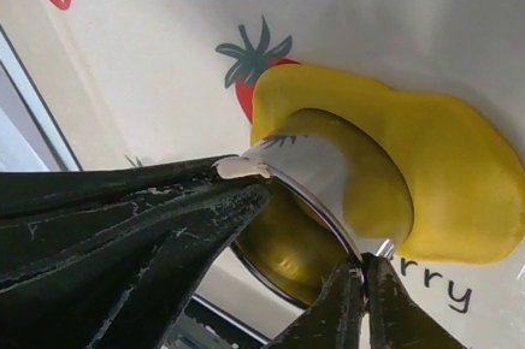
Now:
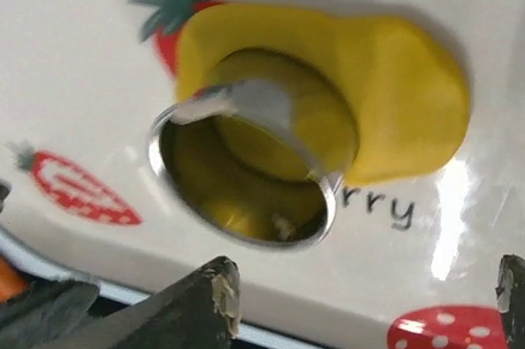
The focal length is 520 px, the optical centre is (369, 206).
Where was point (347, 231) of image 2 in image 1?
hidden
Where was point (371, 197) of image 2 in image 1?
[428, 273]
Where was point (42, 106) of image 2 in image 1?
[151, 130]
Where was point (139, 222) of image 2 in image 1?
hidden
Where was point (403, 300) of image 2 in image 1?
out of view
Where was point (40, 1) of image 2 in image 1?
[149, 42]
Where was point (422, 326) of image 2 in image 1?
out of view
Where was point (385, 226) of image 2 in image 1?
[443, 305]
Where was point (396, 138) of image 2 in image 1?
[450, 222]
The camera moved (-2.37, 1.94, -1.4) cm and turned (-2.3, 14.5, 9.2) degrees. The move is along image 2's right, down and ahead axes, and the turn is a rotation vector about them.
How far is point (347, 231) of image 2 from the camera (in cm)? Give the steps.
Same point in image 1: hidden, so can't triangulate
Estimated depth ≈ 21.6 cm
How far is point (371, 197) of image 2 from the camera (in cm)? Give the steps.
Same point in image 1: (428, 273)
Lens distortion: small
Corrected for the turn = (428, 273) rotated by (2.3, -14.5, -9.2) degrees = (305, 252)
Shift in x = 305 - 371 = -66 px
Pixels from centre = 305 - 369 = -64 px
Depth = (focal length * move right - pixels from centre * move ahead) / shift = (520 * (-2.37) - (-64) * (-1.4)) / (-66) = (-1232.4 - 89.6) / (-66) = -1322 / (-66) = 20.0 cm
